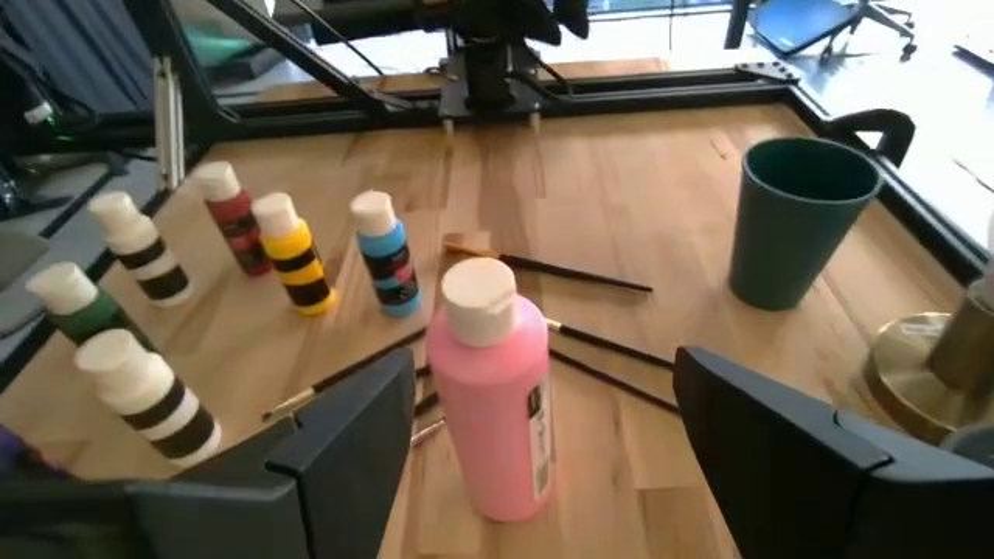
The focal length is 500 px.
Q1. how far in front of the tool tip is the pink bottle located at <488, 334>, along the approach
Report lengths in inches.
A1. 2.8in

Q2. Tell me the sideways offset of the pink bottle located at <488, 334> relative to the end effector. Report lengths in inches.
A2. left by 0.7in

Q3. State whether the white-capped bottle located at <132, 238> appears left or right of the gripper.
A3. left

Q4. How far away from the fingertips is the yellow bottle located at <288, 241> in inches?
A4. 12.0in

Q5. How much farther forward along the gripper's pointing direction is the white cap located at <477, 280> than the fingertips in inches?
A5. 3.0in

